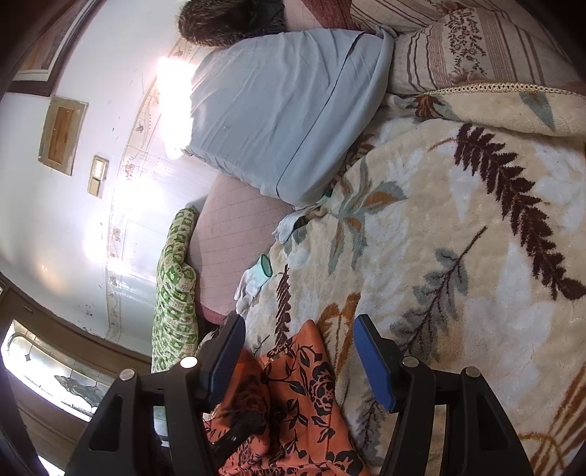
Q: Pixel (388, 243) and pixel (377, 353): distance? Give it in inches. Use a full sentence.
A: A string stretched from pixel (388, 243) to pixel (377, 353) would measure 7.2 in.
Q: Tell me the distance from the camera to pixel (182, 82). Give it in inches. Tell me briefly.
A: The depth of pixel (182, 82) is 19.7 in.
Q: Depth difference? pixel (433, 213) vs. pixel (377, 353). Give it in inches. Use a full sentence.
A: The depth of pixel (433, 213) minus the depth of pixel (377, 353) comes out to 4.7 in.
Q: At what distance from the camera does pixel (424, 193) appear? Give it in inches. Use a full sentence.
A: Seen from the camera, pixel (424, 193) lies at a depth of 8.5 in.
